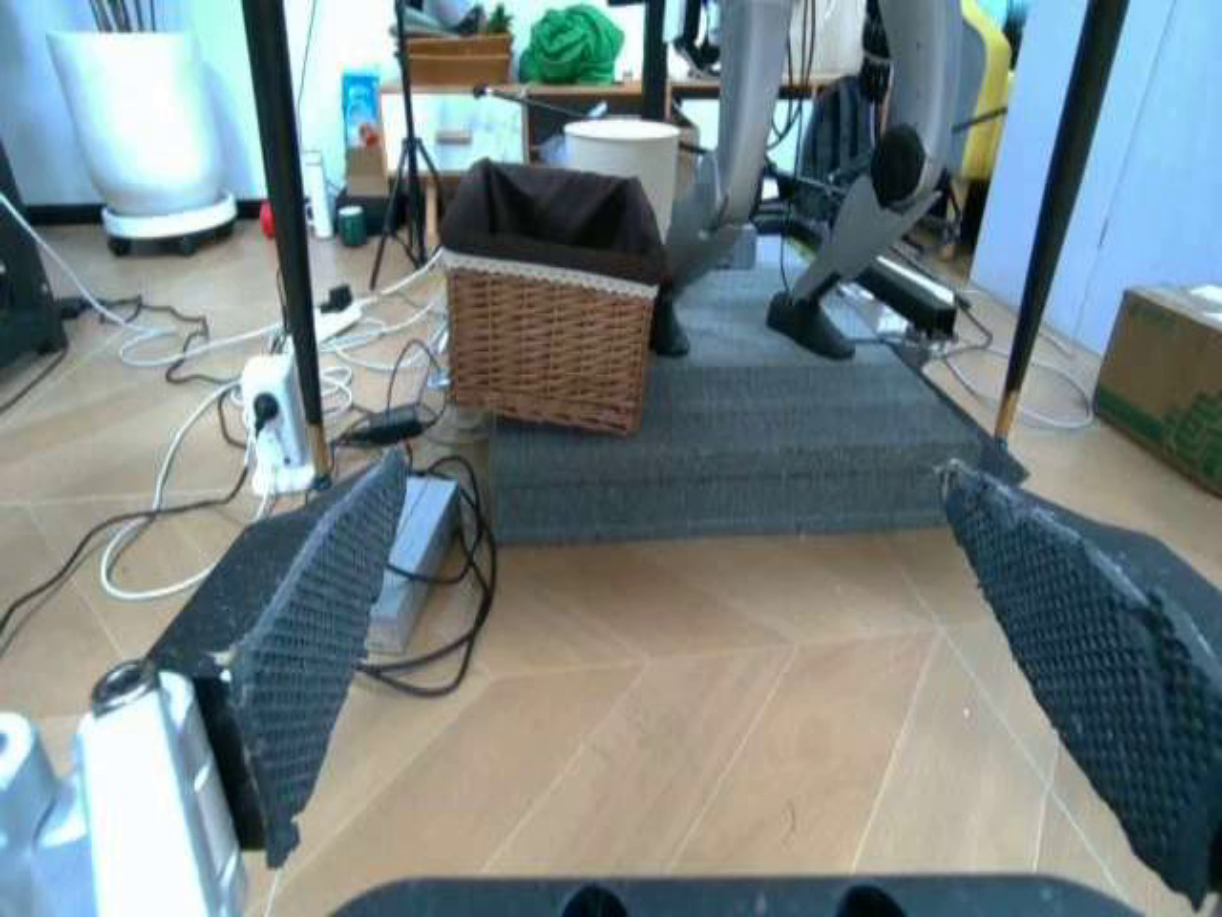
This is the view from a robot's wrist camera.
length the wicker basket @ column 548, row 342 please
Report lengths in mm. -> 288
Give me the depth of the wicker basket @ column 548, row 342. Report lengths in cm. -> 91.2
